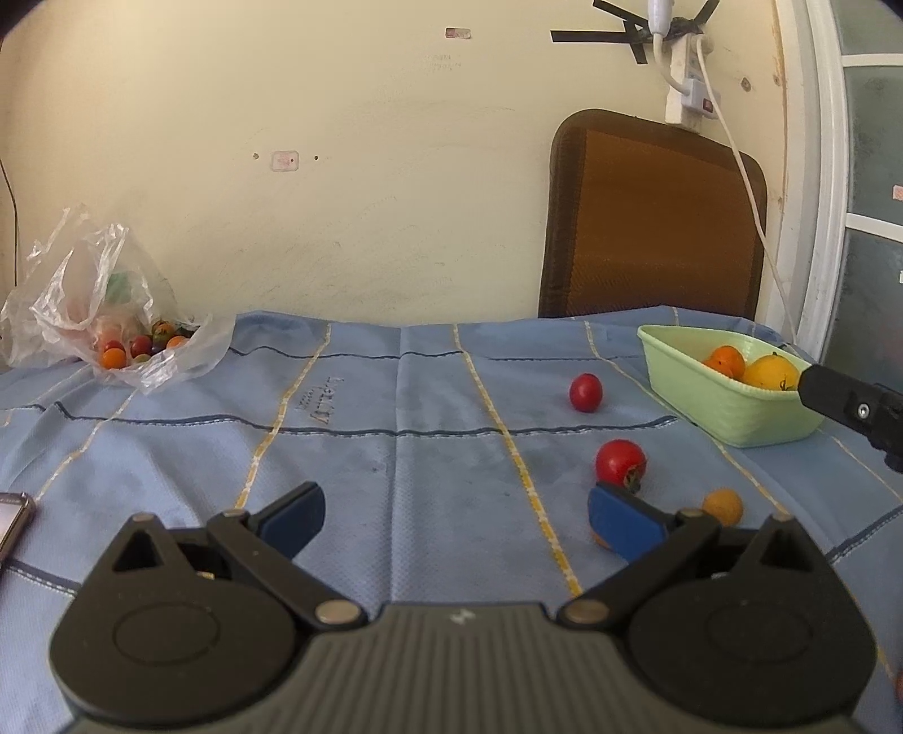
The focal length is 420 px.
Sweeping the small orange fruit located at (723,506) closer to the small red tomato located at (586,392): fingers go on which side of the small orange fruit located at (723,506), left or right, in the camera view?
right

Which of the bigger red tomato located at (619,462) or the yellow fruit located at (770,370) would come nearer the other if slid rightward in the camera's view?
the bigger red tomato

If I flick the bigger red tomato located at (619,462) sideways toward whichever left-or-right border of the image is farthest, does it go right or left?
left

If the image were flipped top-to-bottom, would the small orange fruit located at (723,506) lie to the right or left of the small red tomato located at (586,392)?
right

